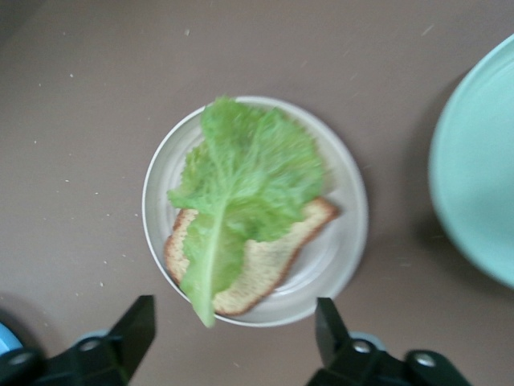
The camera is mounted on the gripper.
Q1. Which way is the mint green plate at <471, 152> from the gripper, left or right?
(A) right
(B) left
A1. (A)

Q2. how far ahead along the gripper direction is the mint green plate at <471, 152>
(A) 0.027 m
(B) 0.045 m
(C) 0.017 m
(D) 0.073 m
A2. (D)

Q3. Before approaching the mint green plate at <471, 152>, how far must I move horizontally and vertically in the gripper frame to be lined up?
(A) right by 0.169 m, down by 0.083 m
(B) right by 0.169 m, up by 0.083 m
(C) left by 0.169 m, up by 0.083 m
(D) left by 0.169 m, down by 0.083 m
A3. (B)

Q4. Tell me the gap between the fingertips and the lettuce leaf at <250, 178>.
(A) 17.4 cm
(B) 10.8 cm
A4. (B)

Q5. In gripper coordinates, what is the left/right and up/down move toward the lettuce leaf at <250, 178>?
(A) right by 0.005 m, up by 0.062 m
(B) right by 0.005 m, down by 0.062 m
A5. (A)

